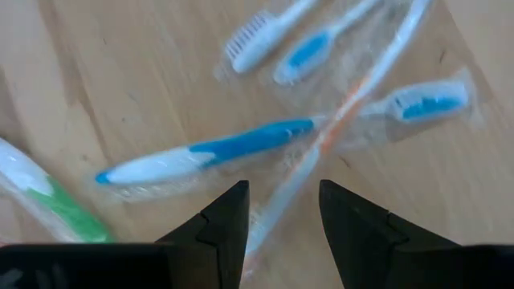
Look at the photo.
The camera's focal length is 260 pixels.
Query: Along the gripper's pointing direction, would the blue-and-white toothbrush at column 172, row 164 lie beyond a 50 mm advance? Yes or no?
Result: No
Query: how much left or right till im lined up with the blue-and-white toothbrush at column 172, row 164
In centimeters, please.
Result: 5.4 cm left
